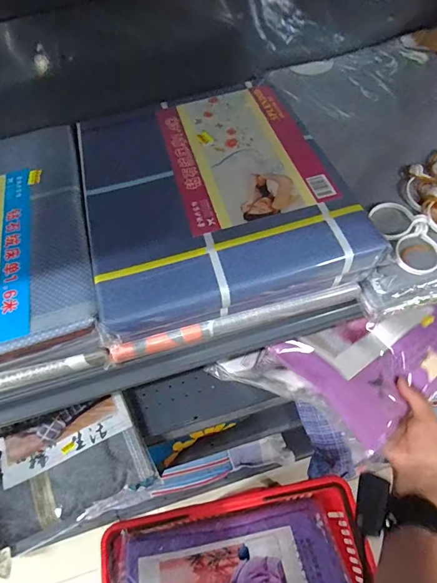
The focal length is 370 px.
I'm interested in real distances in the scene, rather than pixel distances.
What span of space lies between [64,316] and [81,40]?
360 millimetres

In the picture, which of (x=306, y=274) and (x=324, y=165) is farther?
(x=324, y=165)

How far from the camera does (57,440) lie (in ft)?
2.024

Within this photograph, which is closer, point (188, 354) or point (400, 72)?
point (188, 354)

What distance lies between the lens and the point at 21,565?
51.21 inches

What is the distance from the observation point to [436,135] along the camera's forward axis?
1.353 feet

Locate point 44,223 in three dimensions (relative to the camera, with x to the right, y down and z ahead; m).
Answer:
(-0.167, -0.065, 0.354)

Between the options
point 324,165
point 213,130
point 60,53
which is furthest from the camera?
point 60,53

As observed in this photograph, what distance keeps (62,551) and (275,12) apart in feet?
5.523

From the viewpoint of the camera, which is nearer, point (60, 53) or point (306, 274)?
point (306, 274)

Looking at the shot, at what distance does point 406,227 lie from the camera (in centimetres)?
35.3

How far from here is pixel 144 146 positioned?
39.8 cm

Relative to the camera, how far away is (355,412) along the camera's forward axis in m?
0.482

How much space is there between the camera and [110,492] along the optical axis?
0.584m

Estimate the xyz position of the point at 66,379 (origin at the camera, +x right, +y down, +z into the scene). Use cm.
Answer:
(-14.5, 8.4, 35.2)

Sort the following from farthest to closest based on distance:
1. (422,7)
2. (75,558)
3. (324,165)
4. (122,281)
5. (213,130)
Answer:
(75,558) > (422,7) > (213,130) > (324,165) > (122,281)

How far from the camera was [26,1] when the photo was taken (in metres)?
0.389

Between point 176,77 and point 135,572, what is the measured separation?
0.809 metres

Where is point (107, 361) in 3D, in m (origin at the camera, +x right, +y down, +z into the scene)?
(-0.103, 0.064, 0.340)

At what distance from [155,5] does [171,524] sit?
84.1 cm

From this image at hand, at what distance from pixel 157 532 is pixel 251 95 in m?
0.758

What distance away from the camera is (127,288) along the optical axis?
0.298m

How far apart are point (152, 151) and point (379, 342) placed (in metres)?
0.403
